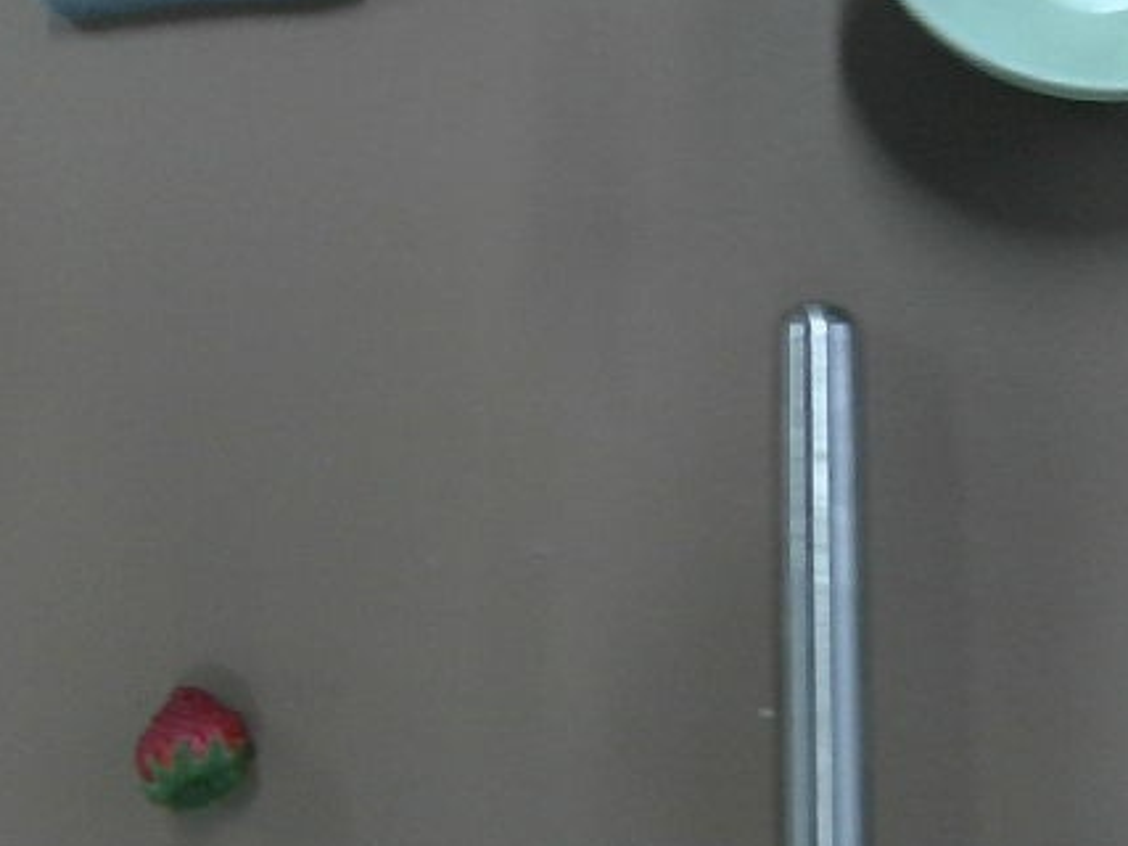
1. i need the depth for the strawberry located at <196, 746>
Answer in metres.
Approximately 0.359 m.
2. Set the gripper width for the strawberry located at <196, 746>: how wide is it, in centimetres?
About 3.2 cm across.
